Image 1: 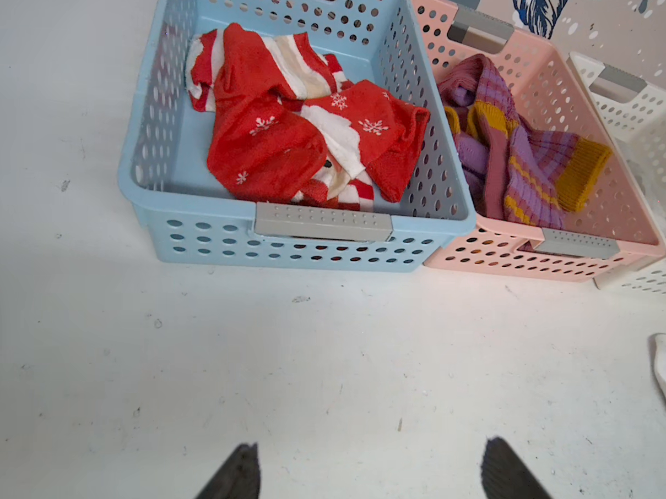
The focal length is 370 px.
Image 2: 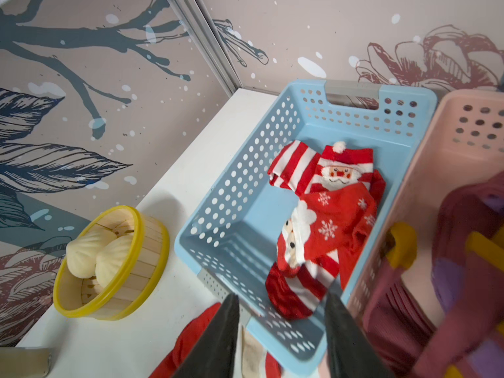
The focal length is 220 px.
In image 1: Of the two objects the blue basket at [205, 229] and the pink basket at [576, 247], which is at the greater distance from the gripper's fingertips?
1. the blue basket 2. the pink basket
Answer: 2
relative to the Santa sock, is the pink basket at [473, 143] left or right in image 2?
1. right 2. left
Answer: 1
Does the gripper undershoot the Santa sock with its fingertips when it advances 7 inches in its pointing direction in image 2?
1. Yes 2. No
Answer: 1
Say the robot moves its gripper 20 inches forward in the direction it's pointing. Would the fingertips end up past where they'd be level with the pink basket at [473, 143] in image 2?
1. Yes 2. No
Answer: 1
